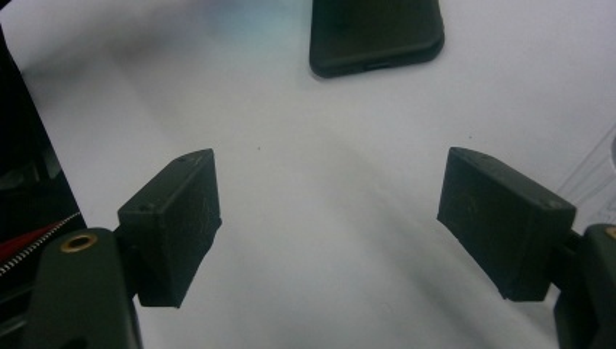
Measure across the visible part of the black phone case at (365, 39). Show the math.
Physical size ~ 7.7 cm
Opposite edges: (311, 39), (443, 39)
Apparent size = 443 - 311 = 132 px
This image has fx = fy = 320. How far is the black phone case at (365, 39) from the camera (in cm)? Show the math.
Depth = focal length * physical size / apparent size = 320 * 7.7 / 132 = 18.7 cm
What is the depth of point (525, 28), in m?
0.166
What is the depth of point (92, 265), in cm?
6.1
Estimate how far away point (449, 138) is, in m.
0.153
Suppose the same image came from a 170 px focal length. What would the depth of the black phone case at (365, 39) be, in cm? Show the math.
Depth = focal length * physical size / apparent size = 170 * 7.7 / 132 = 9.9 cm
